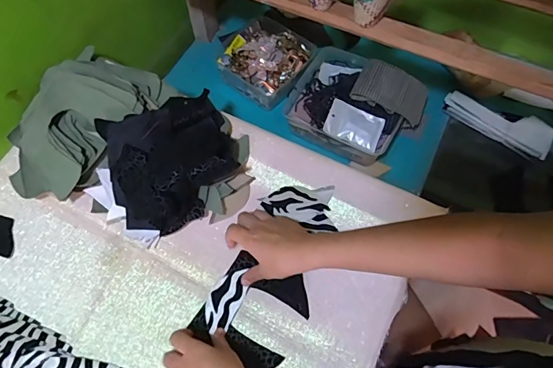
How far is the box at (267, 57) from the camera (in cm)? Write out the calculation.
Edges: (225, 37), (293, 85)
True size ≈ 16.8 cm
Apparent size = √((293 − 225)² + (85 − 37)²) = 83 px
Focal length ≈ 410 px
Distance from the camera = focal length × true size ÷ apparent size = 410 × 16.8 ÷ 83 = 83.0 cm
